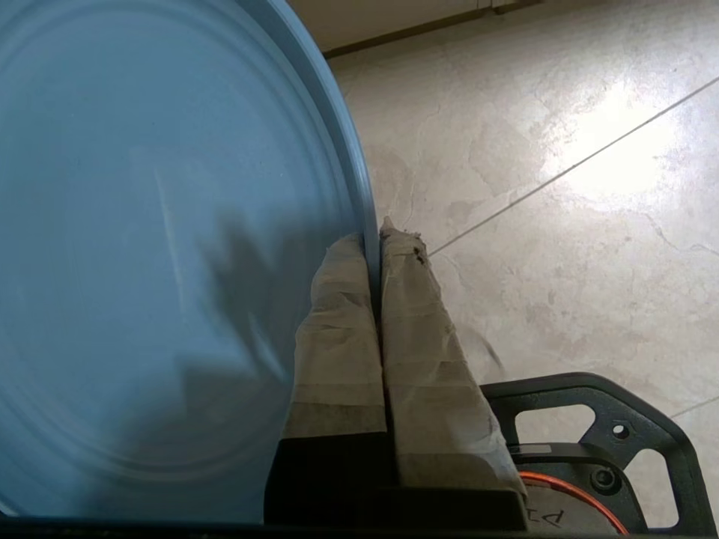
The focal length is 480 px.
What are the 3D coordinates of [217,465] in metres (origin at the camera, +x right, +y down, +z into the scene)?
(-0.051, 0.070, 0.168)

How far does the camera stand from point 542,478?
0.192 meters

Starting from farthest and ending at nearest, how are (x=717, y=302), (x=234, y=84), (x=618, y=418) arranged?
(x=717, y=302) > (x=618, y=418) > (x=234, y=84)

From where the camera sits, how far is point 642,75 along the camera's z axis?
0.582m

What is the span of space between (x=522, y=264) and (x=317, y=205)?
1.787ft

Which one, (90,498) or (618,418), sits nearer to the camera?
(90,498)

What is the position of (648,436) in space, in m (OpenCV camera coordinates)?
(0.123, 0.071, 0.207)

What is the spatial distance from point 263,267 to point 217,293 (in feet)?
0.067

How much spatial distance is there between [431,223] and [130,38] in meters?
0.543

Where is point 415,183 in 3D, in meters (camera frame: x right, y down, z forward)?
(0.076, -0.118, 0.658)

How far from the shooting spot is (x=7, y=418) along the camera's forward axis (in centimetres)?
17.1

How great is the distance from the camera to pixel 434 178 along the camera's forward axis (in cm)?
65.1

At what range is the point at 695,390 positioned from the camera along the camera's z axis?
0.610m

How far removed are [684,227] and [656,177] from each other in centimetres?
6.8

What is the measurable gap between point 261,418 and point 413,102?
0.563 metres

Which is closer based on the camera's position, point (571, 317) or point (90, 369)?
point (90, 369)

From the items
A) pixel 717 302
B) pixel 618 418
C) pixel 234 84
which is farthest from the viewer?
pixel 717 302

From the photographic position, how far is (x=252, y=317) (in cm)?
16.0

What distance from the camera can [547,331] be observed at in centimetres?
64.2

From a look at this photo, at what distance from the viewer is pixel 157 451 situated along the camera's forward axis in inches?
6.83

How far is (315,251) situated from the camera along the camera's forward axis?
14.7 centimetres

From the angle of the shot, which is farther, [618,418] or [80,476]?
[618,418]

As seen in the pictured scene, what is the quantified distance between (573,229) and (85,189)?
588 millimetres
